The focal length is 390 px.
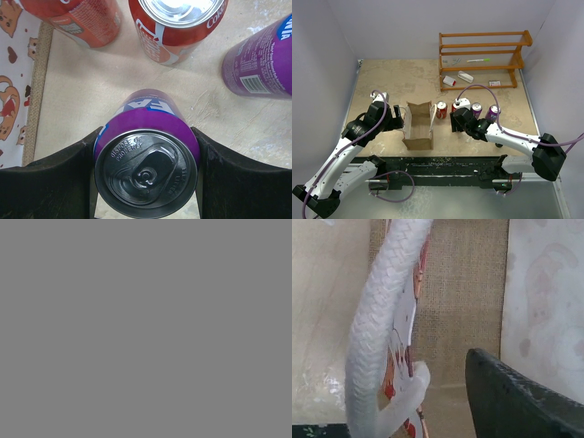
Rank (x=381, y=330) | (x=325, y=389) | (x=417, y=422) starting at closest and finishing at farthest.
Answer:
1. (x=381, y=330)
2. (x=417, y=422)
3. (x=325, y=389)

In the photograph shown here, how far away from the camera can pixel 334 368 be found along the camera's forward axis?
12.96 inches

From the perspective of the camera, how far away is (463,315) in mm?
359

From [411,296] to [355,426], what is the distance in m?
0.083

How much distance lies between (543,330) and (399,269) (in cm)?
23.4

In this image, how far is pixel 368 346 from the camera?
107 millimetres

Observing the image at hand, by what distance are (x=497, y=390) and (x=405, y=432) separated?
5.21 inches

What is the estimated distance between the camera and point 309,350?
318 mm

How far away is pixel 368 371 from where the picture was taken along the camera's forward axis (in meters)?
0.110

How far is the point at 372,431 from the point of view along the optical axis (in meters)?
0.133

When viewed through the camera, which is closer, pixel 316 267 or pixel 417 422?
pixel 417 422

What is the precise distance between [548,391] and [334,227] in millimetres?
248

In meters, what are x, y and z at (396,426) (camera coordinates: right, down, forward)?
(-0.017, 0.039, 0.159)

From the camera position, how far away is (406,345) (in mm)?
196

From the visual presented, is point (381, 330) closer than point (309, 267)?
Yes

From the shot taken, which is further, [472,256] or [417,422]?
[472,256]

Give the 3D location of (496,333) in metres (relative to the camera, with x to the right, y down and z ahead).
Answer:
(0.053, 0.004, 0.376)

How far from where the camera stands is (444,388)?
368 millimetres

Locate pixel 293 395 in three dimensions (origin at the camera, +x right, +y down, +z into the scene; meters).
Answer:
(-0.122, 0.057, 0.321)

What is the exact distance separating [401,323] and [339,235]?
144 millimetres

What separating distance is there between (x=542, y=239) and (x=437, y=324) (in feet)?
0.369

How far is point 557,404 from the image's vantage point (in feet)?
0.318

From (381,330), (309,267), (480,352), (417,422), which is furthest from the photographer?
(309,267)
